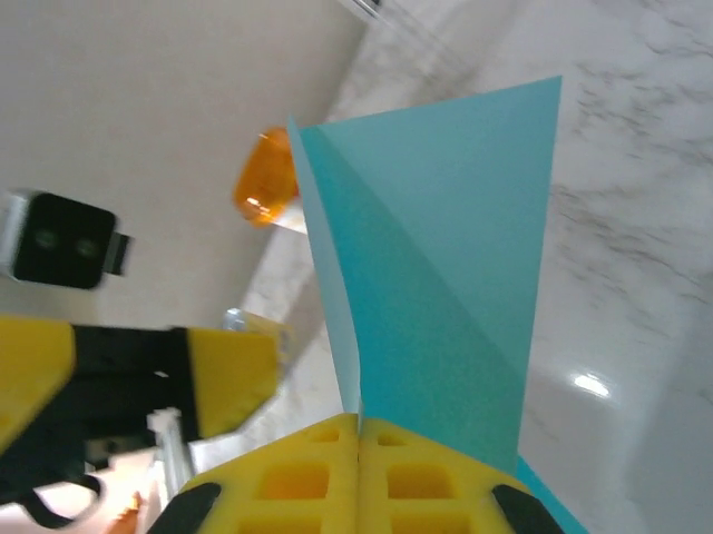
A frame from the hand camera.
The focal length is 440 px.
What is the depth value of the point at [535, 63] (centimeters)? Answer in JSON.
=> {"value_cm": 31.3}
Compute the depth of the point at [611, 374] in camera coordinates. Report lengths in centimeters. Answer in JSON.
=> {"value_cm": 20.0}
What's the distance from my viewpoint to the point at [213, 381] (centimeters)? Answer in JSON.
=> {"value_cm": 21.9}
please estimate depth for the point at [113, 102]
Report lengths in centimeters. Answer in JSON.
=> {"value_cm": 56.8}
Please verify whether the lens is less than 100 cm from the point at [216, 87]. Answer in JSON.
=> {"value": true}
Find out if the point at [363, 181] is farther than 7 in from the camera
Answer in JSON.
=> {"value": false}
